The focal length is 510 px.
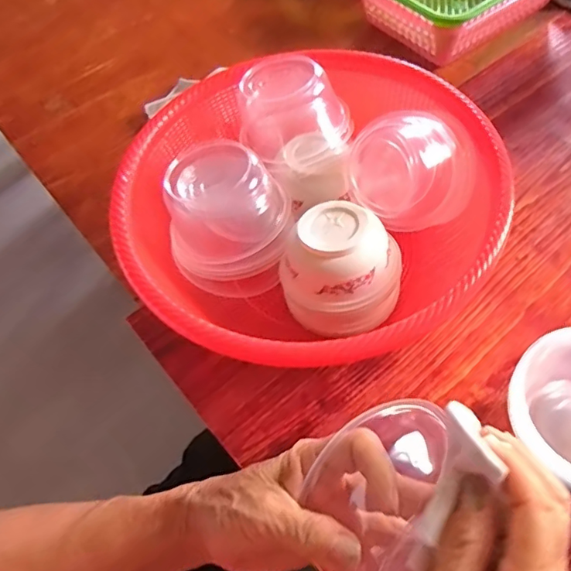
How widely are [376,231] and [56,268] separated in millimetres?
991

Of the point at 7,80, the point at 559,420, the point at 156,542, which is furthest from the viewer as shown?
the point at 7,80

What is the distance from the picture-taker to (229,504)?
0.301 meters

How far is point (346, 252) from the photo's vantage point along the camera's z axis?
1.425 ft

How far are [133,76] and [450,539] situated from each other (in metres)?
0.723

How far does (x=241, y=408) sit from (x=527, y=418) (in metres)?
0.246

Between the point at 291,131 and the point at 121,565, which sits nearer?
the point at 121,565

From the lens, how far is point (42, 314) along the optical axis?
3.957ft

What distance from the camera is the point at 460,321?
491 millimetres

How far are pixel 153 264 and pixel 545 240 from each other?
15.91 inches

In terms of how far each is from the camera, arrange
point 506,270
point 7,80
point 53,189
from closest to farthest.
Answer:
1. point 506,270
2. point 53,189
3. point 7,80

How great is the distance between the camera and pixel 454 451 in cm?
25.3

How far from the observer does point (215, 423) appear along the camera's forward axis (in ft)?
1.568

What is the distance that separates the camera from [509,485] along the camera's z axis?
23.6cm

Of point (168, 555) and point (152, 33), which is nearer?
point (168, 555)

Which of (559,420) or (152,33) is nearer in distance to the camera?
(559,420)

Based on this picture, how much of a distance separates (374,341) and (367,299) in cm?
9.5

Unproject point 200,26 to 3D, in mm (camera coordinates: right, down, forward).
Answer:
(-129, -408, 809)

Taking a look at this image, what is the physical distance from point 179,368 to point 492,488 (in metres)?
0.331

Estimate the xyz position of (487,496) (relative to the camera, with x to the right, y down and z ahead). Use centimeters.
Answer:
(9.7, 10.0, 24.1)

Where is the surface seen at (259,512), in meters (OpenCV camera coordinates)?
(-0.011, 0.119, 0.286)

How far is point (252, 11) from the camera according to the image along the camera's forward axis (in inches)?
32.56

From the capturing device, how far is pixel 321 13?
2.673ft
